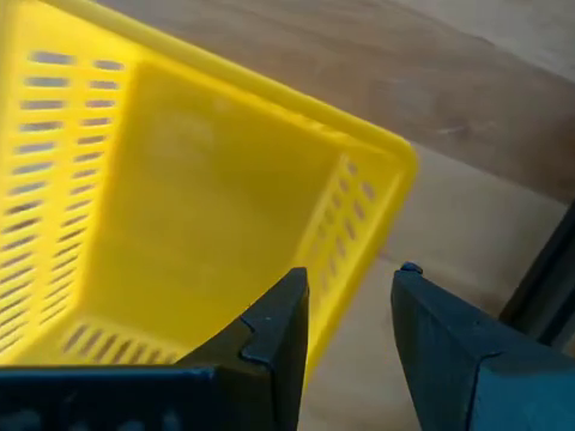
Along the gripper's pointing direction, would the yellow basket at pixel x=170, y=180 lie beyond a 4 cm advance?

yes

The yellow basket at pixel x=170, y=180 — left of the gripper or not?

yes

